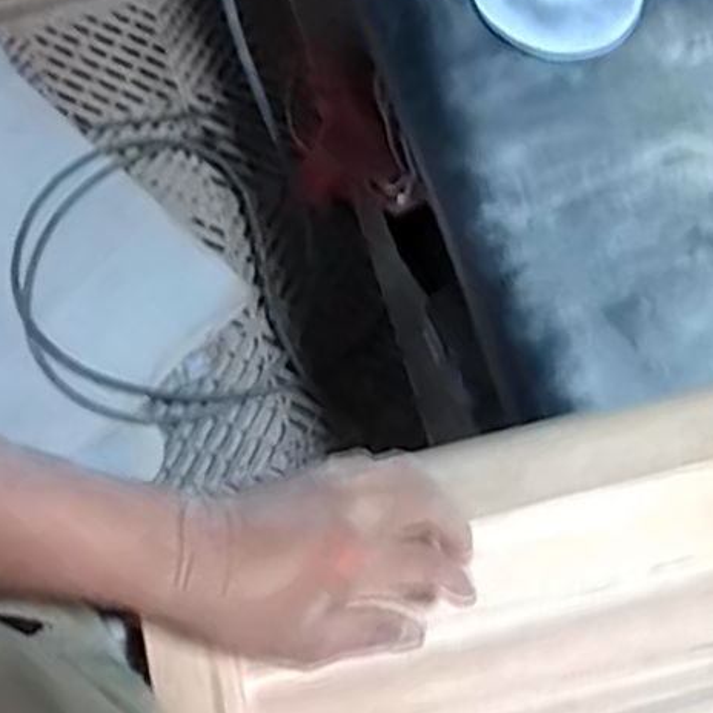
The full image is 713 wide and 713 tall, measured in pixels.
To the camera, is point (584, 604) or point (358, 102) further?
point (358, 102)

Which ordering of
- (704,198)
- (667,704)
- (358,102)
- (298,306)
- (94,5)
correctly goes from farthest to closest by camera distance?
(94,5), (298,306), (358,102), (704,198), (667,704)

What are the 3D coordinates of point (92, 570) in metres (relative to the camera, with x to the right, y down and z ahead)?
(-0.099, 0.081, 0.333)

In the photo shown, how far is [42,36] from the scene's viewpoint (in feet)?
4.53

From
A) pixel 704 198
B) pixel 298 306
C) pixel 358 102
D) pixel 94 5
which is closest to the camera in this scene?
pixel 704 198

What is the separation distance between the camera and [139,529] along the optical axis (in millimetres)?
341

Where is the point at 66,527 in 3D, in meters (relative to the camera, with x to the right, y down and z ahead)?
(-0.107, 0.063, 0.327)

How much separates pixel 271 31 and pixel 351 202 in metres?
0.26

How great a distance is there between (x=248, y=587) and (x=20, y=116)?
43.45 inches

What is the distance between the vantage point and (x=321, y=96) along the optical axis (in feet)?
3.75

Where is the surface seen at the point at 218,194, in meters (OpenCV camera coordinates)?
(-0.202, -0.240, 1.295)

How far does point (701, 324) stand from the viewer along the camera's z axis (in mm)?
516

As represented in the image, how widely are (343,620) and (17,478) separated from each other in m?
0.14

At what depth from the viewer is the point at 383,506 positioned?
373 mm

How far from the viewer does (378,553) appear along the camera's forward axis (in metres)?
0.36

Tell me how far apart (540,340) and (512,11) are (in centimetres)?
22.6

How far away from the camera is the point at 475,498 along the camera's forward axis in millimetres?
457

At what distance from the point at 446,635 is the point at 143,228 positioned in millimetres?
972

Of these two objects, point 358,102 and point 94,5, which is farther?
point 94,5

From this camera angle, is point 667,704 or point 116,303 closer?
point 667,704

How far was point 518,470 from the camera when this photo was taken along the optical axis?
460 mm

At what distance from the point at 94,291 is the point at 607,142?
88.5 centimetres

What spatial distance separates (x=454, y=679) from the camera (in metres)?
0.44
